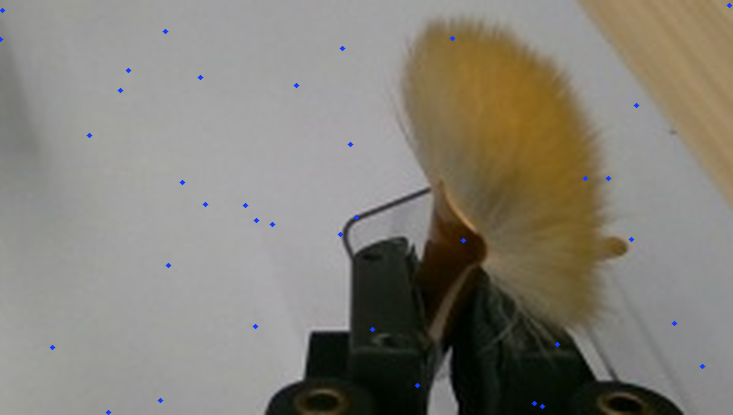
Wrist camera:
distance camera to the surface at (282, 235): 35 cm
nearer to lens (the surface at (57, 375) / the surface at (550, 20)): the surface at (57, 375)
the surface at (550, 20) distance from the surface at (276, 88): 16 cm
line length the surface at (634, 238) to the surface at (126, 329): 26 cm
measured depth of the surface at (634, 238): 34 cm
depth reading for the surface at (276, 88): 39 cm
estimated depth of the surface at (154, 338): 33 cm
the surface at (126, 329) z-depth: 33 cm
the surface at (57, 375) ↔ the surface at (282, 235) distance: 13 cm
